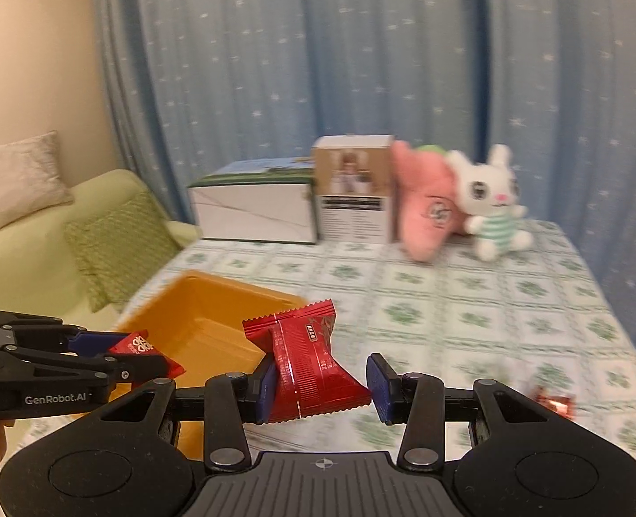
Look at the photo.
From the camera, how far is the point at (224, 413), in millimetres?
71 millimetres
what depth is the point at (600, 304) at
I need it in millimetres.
369 millimetres
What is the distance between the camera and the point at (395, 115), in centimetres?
76.1 centimetres
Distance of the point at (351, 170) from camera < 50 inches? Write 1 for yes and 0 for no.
1
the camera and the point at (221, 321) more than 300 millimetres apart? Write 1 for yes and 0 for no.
1
